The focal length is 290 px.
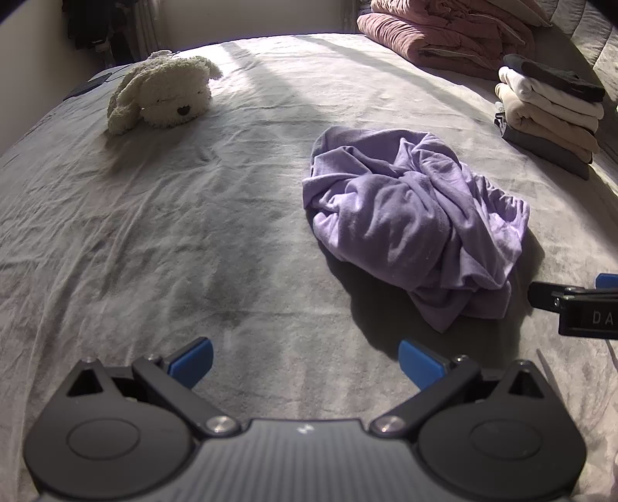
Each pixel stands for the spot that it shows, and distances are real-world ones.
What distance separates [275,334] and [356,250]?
0.075 meters

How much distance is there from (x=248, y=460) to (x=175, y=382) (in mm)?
40

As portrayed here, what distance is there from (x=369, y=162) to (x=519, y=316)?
0.610 feet

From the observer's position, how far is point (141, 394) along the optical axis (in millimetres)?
82

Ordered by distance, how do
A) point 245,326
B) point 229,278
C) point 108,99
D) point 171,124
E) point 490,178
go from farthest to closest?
1. point 108,99
2. point 171,124
3. point 490,178
4. point 229,278
5. point 245,326

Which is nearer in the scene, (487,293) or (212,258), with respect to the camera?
(487,293)

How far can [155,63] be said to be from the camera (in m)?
0.394

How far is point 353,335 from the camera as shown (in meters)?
0.182

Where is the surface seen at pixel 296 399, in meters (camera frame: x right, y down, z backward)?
(-0.005, 0.075, -0.158)

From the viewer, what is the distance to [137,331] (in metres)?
0.182

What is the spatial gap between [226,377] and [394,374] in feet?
0.341

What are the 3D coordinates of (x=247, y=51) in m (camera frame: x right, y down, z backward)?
(-0.198, -0.766, -0.771)

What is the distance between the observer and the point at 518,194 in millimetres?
274

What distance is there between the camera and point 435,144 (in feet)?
0.785

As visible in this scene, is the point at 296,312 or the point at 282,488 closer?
the point at 282,488

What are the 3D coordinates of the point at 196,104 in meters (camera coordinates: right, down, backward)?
(-0.178, -0.275, -0.392)

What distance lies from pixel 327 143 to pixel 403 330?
0.700ft

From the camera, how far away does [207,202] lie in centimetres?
26.1

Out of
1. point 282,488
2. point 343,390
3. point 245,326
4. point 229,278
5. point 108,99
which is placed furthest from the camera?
point 108,99

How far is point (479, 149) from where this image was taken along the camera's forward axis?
0.330m

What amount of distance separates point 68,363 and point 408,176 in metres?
0.313

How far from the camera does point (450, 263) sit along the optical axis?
0.169 metres
